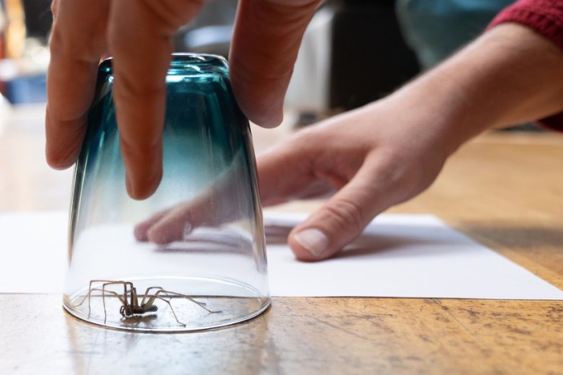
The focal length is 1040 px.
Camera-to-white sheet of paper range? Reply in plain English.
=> I'd say 46.7 centimeters.
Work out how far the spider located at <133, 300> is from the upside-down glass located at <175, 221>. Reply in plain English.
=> Looks like 3.4 centimeters.
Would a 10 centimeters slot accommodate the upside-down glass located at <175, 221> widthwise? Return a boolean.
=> True
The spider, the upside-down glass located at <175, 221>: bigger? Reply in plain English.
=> In real life, the upside-down glass.
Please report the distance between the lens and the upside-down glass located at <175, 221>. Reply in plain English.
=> Maybe 40.4 centimeters.
